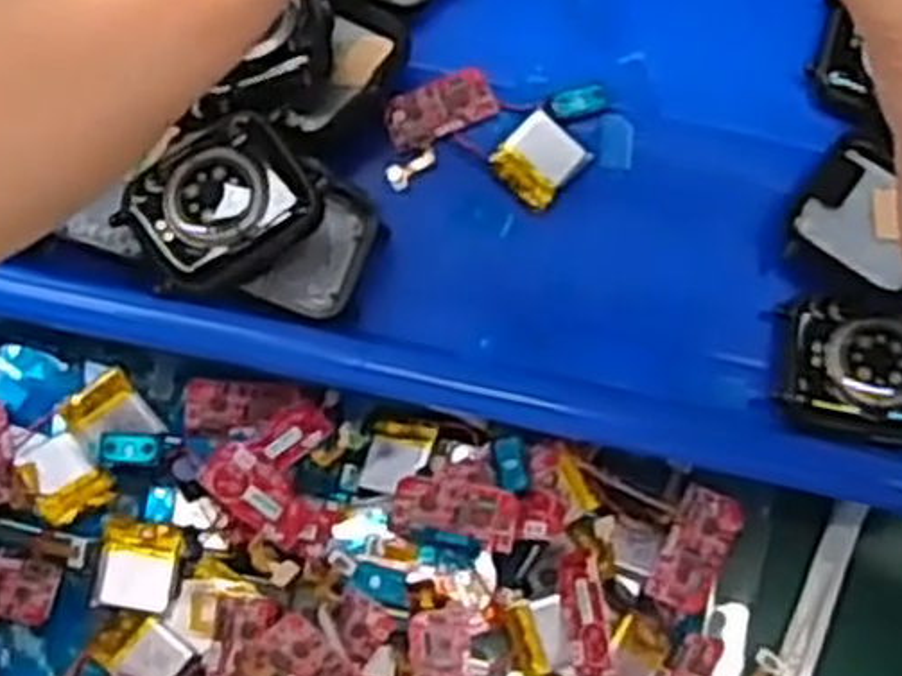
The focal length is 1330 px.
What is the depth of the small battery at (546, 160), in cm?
34.0
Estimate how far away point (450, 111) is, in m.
0.341
